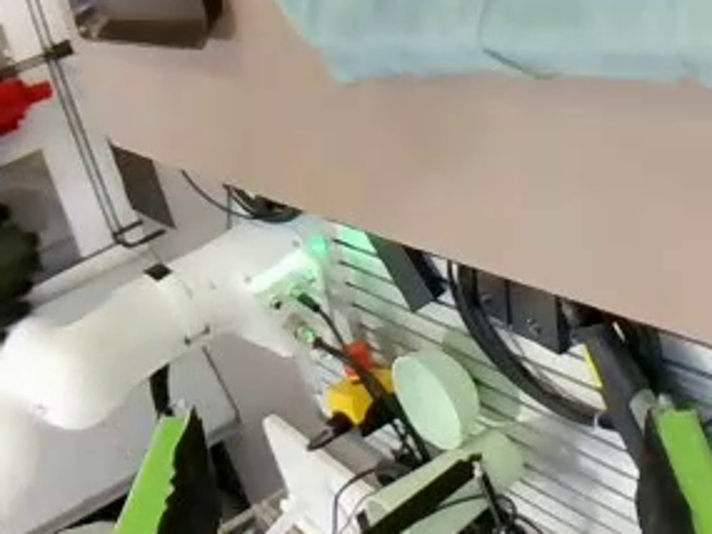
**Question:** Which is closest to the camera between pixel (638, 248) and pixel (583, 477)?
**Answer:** pixel (638, 248)

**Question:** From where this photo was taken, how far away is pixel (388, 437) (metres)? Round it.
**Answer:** approximately 1.14 metres

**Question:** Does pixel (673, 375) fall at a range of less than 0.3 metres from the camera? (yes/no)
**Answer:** no

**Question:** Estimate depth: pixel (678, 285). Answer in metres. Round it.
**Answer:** approximately 0.43 metres

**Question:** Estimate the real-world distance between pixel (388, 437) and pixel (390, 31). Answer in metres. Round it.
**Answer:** approximately 0.74 metres

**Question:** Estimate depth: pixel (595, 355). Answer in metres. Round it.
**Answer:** approximately 0.68 metres

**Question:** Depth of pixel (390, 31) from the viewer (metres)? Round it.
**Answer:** approximately 0.49 metres

